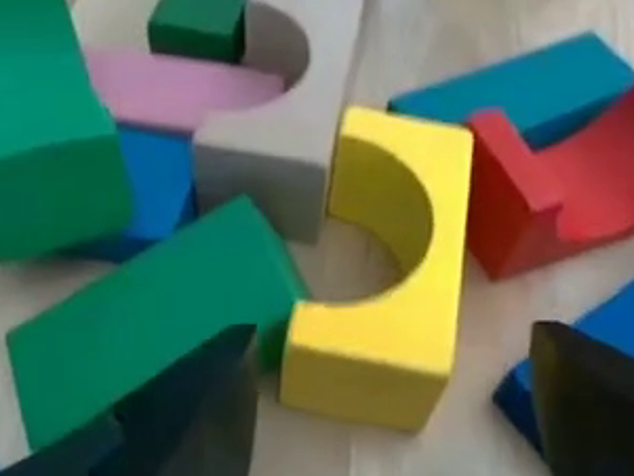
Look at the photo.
### Who's closer to the camera, the surface at (28,209) or the surface at (279,74)? Reply in plain English.
Between the surface at (28,209) and the surface at (279,74), the lens is nearest to the surface at (28,209).

### Figure out whether the surface at (555,426) or the surface at (607,9) is nearer the camera. Reply in plain English.
The surface at (607,9) and the surface at (555,426) differ in depth, and the closer of them is the surface at (555,426).

### How far is the surface at (110,32) from where the picture was taken? Reply in plain English.
From the look of it, the surface at (110,32) is 204 mm from the camera.

### Is the surface at (340,148) at less than 200 mm from the camera? Answer yes or no.
yes

### Is the surface at (220,13) less than 110 mm out from the lens? Answer yes or no.
no

